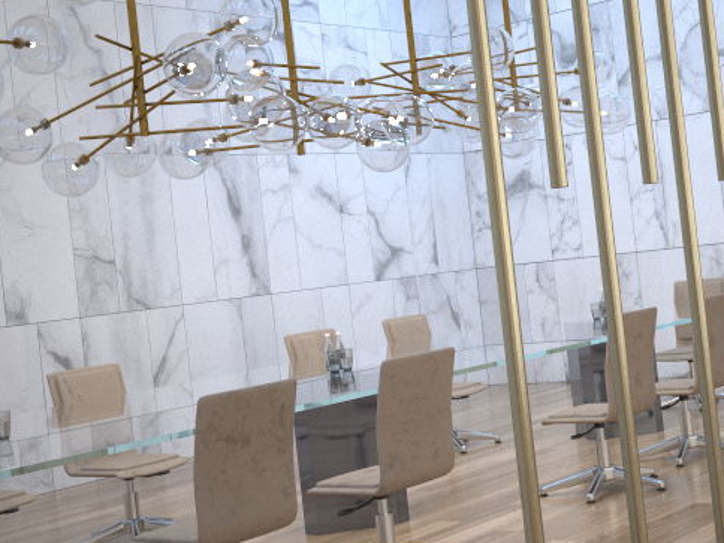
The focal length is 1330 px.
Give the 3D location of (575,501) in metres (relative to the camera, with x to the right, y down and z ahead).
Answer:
(1.16, 1.25, 7.17)

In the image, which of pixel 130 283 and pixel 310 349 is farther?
pixel 130 283

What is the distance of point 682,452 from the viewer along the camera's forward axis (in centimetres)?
788

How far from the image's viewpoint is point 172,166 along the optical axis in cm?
722

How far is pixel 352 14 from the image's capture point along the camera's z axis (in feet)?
42.8

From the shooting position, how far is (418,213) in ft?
44.4

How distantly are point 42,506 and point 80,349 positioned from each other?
1399 millimetres

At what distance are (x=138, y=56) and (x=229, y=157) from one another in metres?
5.39

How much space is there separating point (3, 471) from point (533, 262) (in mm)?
9469

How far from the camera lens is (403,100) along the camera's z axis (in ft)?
23.6

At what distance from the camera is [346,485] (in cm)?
591

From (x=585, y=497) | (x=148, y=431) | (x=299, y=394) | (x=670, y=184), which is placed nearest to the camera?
(x=148, y=431)

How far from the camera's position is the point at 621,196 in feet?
42.3

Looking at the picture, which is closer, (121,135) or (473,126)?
(121,135)

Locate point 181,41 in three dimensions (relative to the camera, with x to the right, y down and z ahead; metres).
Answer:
(-0.79, -1.02, 5.96)

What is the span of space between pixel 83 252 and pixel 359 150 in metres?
4.26

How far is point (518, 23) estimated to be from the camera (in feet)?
44.5

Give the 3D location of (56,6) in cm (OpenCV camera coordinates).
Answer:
(-235, -205, 1055)

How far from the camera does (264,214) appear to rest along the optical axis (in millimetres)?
11981

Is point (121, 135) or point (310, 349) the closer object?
point (121, 135)

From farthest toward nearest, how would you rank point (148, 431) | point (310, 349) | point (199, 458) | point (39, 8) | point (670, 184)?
point (670, 184) > point (39, 8) > point (310, 349) > point (148, 431) > point (199, 458)

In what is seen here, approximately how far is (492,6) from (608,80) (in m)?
4.91

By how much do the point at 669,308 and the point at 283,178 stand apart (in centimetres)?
403
